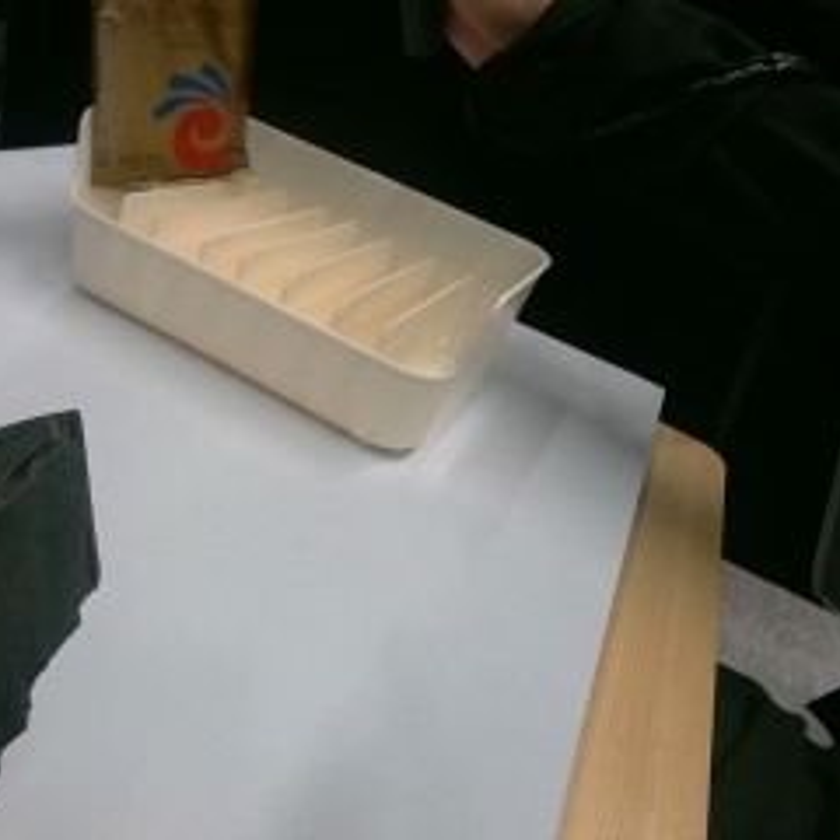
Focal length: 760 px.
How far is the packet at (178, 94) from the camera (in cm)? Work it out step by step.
Actual size ≈ 8.3 cm
Opposite edges: (96, 94), (246, 94)
Size in the image = 246 − 96 = 150 px
Depth = focal length × actual size / size in the image = 760 × 8.3 / 150 = 42.1 cm
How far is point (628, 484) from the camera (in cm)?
43.2
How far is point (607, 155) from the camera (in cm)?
37.5
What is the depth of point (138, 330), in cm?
39.5
